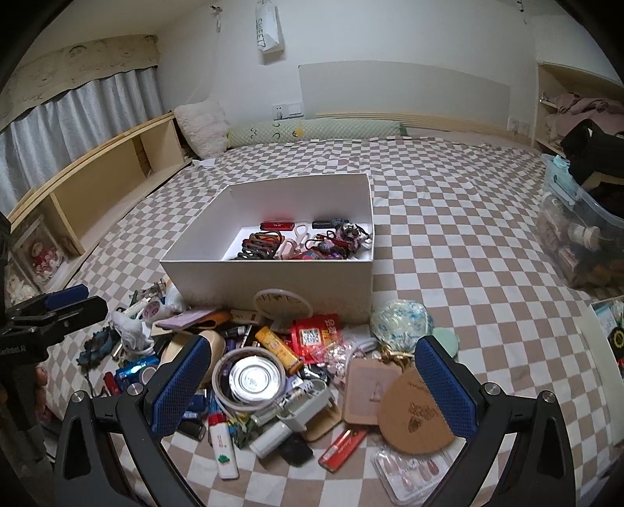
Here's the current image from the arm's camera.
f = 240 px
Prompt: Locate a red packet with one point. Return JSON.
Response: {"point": [315, 333]}

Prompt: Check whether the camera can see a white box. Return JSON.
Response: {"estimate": true}

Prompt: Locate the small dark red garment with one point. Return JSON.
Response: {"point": null}

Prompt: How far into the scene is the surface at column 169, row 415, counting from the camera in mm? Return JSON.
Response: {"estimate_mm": 61}

